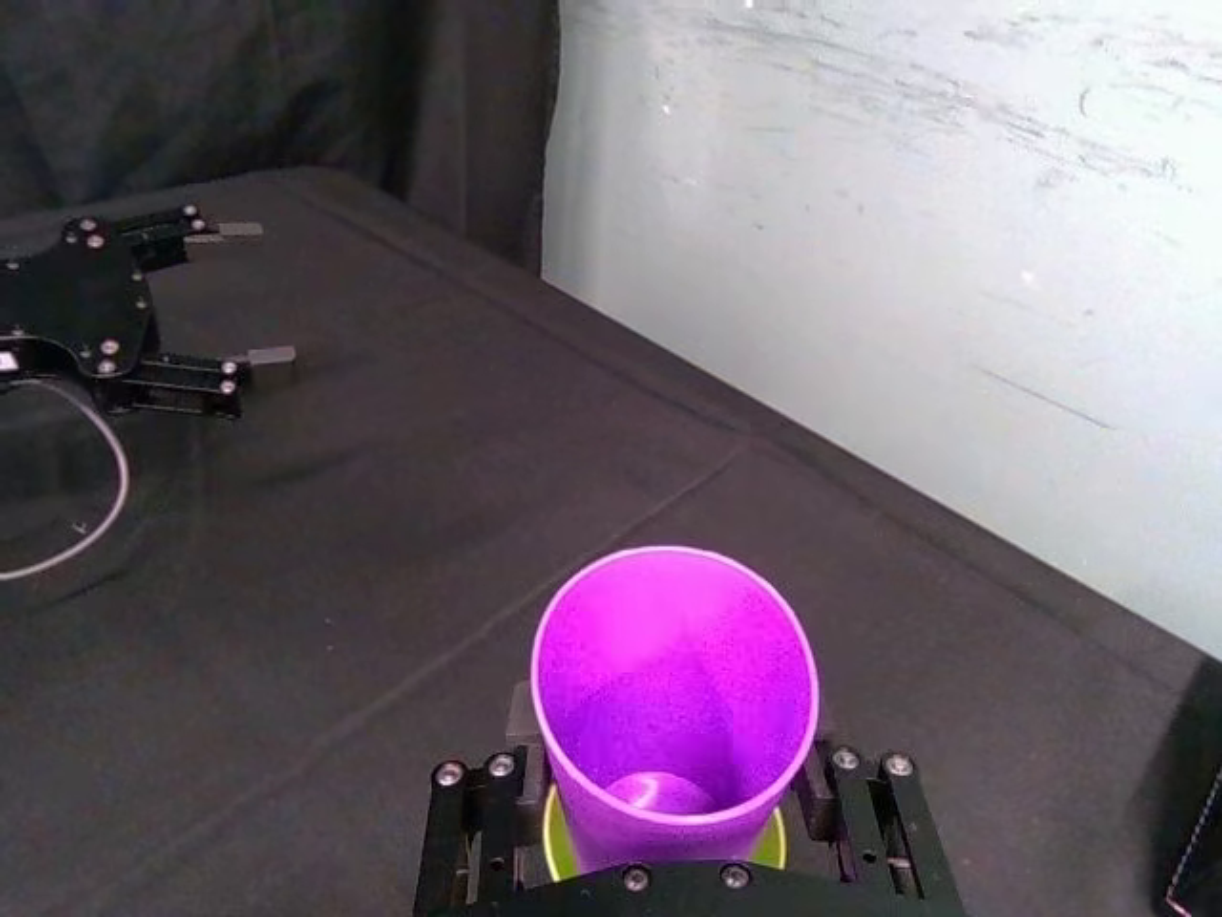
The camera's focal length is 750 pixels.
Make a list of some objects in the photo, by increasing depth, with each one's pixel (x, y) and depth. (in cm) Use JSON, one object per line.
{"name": "black fabric object", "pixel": [245, 700], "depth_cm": 30.6}
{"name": "black fabric object", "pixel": [442, 106], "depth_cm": 79.9}

